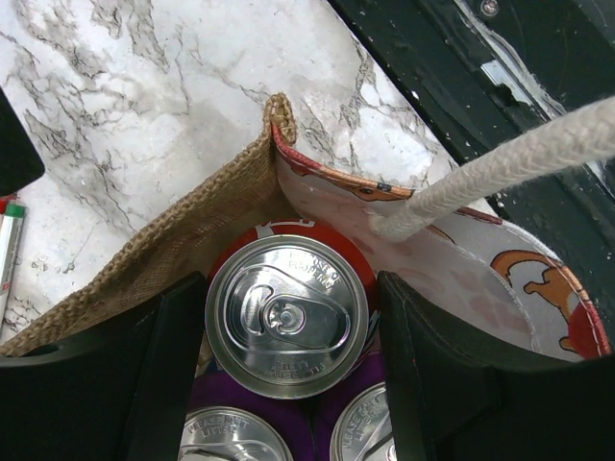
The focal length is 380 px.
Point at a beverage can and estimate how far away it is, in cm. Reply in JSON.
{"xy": [286, 311], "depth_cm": 12.1}
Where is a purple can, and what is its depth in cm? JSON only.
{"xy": [233, 423], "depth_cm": 13.4}
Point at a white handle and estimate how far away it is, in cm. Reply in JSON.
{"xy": [578, 138], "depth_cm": 5.8}
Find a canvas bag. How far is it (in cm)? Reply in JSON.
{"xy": [473, 263], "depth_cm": 13.7}
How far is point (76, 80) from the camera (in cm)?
25.3
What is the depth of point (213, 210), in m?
0.12
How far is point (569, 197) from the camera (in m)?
0.25
